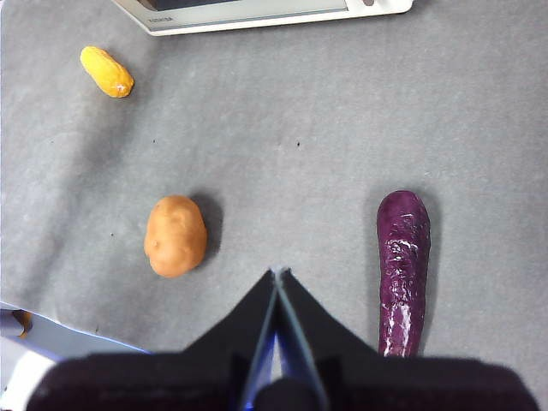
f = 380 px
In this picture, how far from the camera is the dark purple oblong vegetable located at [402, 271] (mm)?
310 millimeters
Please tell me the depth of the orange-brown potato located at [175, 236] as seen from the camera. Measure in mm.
399 millimeters
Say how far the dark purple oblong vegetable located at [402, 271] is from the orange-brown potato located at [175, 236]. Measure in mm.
225 millimeters
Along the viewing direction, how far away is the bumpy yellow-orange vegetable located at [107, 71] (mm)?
550 millimeters
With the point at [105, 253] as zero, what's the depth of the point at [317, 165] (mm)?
-91 millimeters
